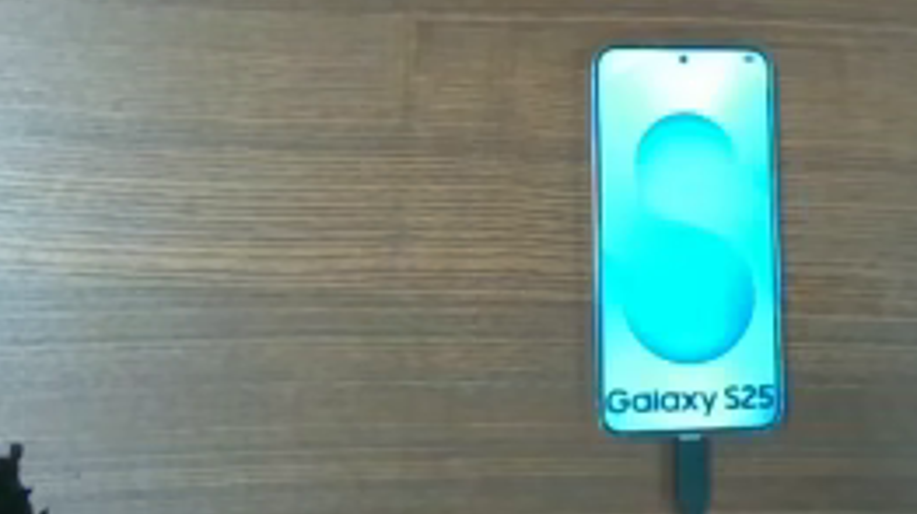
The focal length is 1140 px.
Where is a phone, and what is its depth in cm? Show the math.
Location: (680, 99)
Edge pixels: (679, 51), (693, 432)
Apparent size = sqrt((693 - 679)^2 + (432 - 51)^2) = 381 px
Physical size ≈ 14.4 cm
Distance from the camera = focal length * physical size / apparent size = 1140 * 14.4 / 381 = 43.1 cm
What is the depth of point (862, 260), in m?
0.449
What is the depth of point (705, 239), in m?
0.432
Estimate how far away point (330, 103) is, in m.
0.423
